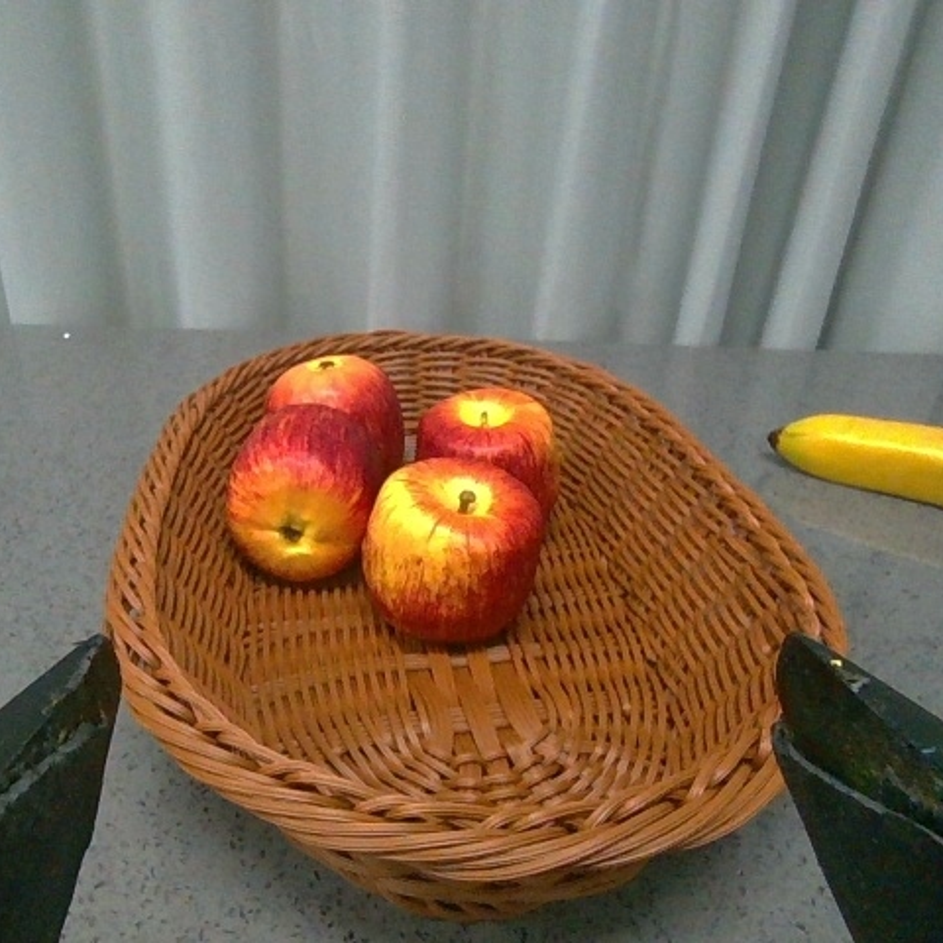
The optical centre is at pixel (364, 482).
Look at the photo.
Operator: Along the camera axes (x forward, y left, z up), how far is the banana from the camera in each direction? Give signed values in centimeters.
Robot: 42.1, -31.2, 0.9
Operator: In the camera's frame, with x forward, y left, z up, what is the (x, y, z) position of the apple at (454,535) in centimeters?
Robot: 27.8, -3.2, -1.8
